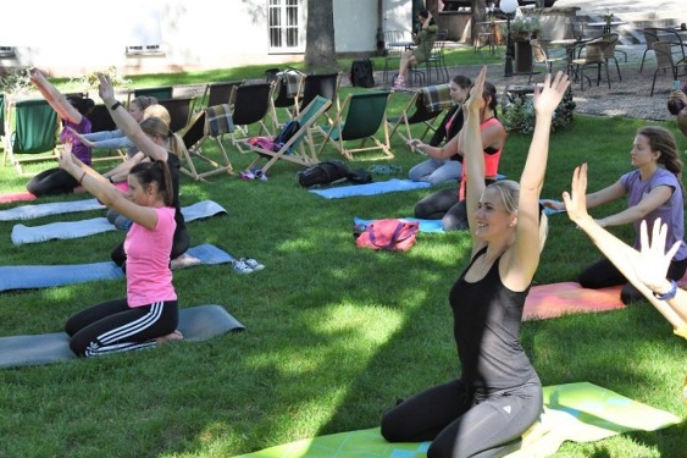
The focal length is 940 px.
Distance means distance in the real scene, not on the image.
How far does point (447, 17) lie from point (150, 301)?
2714 centimetres

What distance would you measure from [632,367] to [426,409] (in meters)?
1.50

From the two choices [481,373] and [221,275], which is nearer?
[481,373]

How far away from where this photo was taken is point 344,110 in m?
12.4

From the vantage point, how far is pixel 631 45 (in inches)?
981

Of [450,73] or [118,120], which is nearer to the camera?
[118,120]

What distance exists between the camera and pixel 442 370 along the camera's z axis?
515 cm

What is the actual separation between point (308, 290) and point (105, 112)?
5.47 meters

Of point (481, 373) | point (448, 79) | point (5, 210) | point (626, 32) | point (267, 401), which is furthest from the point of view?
point (626, 32)

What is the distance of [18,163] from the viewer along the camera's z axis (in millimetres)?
11553

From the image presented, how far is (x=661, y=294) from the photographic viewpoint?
2.79 metres

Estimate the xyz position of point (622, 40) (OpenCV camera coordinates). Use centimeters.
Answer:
(765, -514, 2559)

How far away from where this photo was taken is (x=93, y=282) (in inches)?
274

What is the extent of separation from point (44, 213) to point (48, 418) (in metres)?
4.94

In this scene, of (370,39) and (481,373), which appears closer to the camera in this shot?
(481,373)

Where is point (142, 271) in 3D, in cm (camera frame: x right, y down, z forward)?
(-119, 25, 553)

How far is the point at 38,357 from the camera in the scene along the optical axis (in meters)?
5.40

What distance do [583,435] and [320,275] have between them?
3.14m

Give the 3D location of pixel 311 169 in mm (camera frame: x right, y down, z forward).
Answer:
(-352, -664, 10409)

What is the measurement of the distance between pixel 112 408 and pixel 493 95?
15.6 feet

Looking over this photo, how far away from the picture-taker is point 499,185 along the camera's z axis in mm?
4127

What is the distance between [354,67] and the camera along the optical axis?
1912cm

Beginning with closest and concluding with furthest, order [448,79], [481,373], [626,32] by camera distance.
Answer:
[481,373] → [448,79] → [626,32]
